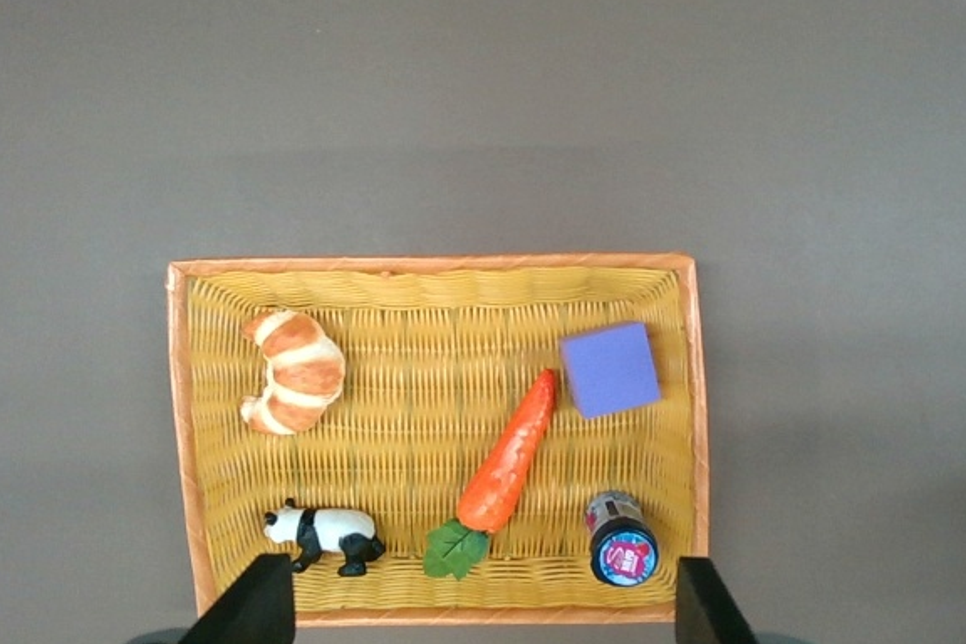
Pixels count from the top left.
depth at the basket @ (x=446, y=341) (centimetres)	54.6
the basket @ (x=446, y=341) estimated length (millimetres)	397
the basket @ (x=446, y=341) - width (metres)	0.277
